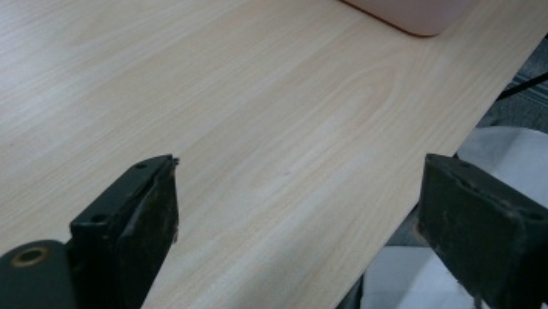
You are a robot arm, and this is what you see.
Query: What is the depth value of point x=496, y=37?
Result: I'd say 0.247 m.
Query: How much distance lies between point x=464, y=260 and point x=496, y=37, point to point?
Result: They're about 0.235 m apart.
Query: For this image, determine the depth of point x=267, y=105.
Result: 0.206 m, roughly.
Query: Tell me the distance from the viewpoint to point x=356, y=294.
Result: It's roughly 0.217 m from the lens.
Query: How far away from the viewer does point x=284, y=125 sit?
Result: 0.197 m.
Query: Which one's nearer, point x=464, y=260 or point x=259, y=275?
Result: Point x=464, y=260, I think.
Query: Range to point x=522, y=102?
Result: Roughly 1.199 m from the viewpoint.
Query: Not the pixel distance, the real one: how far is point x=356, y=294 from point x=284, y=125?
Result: It comes to 0.120 m.
